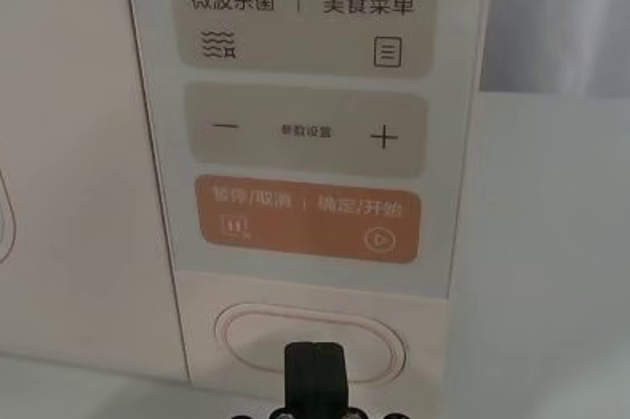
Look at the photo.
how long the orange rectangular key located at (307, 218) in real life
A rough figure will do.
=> 59 millimetres.
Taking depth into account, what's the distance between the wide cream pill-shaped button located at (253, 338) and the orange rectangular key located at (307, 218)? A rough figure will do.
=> 51 millimetres.
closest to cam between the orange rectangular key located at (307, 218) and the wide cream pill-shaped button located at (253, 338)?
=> The orange rectangular key.
